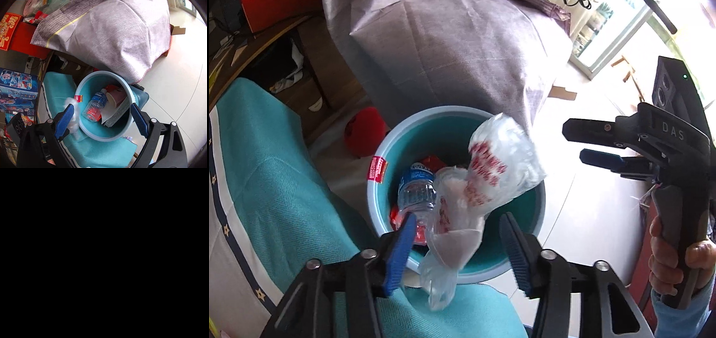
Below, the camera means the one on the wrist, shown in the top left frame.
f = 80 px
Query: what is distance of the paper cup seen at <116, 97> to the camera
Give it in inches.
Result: The range from the camera to the paper cup seen at <116, 97> is 10.9 in.
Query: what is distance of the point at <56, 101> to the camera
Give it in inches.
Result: The range from the camera to the point at <56, 101> is 12.9 in.
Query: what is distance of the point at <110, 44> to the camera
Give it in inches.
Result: The range from the camera to the point at <110, 44> is 7.8 in.
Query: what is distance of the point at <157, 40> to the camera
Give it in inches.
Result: The range from the camera to the point at <157, 40> is 8.2 in.
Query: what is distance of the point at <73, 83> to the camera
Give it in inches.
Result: The range from the camera to the point at <73, 83> is 21.2 in.
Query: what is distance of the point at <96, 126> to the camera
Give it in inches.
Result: The range from the camera to the point at <96, 126> is 11.5 in.
